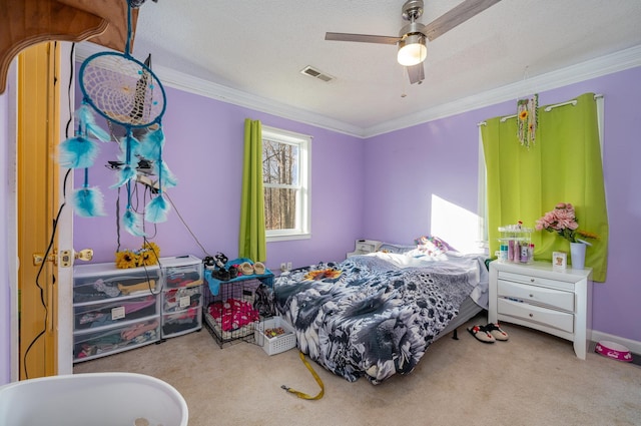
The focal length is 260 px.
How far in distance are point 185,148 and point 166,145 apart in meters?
0.19

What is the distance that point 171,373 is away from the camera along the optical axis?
1.90 m

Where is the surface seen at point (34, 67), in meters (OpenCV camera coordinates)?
(-1.37, -0.70, 1.27)

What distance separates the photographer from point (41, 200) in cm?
136

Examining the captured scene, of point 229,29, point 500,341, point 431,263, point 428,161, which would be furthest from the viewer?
point 428,161

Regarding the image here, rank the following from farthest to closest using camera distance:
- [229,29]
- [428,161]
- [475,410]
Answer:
[428,161] → [229,29] → [475,410]

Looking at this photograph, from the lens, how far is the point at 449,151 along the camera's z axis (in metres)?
3.46

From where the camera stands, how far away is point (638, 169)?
225 cm

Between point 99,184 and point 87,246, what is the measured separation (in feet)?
1.81

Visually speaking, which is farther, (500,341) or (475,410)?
(500,341)

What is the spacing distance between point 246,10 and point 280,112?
1686mm

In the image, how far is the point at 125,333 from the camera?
217 centimetres

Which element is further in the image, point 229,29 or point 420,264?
point 420,264

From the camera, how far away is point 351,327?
1784 millimetres

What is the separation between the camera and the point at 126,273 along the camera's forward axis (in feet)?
7.14

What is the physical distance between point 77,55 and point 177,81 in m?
0.76

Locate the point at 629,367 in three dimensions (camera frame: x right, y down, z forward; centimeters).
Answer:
(236, 118, 201)

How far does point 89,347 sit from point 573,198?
4.38 metres

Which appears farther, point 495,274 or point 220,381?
point 495,274

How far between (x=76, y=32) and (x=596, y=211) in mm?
3555

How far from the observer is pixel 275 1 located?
5.79ft

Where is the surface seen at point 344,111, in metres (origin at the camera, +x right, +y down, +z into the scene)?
(0.34, -1.45, 3.77)

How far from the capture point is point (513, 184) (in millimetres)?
2922
